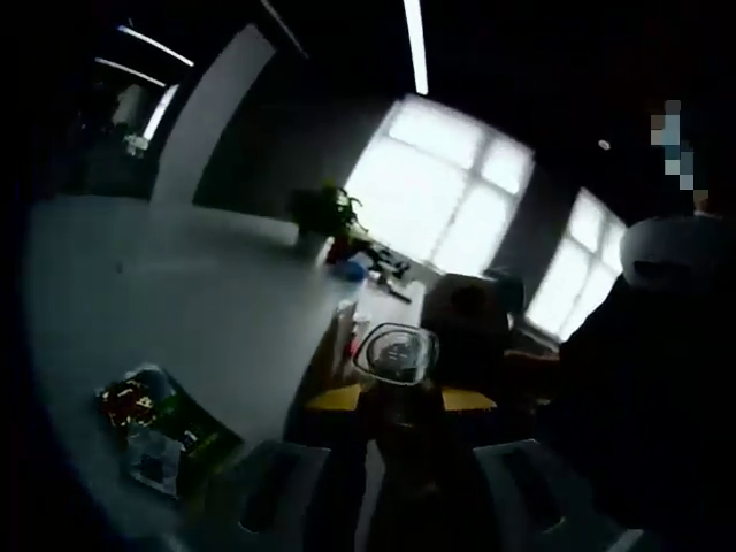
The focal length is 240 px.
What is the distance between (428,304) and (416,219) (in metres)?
2.237

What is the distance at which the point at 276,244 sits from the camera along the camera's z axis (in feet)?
3.115

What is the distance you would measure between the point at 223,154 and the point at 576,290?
4.404 metres

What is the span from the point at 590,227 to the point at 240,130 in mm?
4264

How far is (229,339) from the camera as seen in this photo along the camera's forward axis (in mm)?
316

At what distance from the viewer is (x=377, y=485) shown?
211 mm

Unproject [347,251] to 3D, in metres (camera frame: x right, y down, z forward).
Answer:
(-0.206, -0.148, 1.112)

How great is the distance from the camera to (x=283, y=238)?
1.107m

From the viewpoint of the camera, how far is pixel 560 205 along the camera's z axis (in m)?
2.148

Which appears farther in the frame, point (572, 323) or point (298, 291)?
point (572, 323)

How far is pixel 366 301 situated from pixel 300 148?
7.554 feet

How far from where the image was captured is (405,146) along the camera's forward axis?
2.255 metres

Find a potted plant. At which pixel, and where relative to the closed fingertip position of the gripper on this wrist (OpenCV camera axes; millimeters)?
(328, 213), offset (-279, -357, 893)

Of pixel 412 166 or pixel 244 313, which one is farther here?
pixel 412 166

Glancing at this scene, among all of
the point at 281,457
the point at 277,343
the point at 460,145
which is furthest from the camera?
the point at 460,145

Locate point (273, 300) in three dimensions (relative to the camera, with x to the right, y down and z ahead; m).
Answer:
(-0.273, 0.040, 0.512)

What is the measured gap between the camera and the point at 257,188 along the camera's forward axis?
2.335 meters

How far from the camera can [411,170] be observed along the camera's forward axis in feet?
7.501
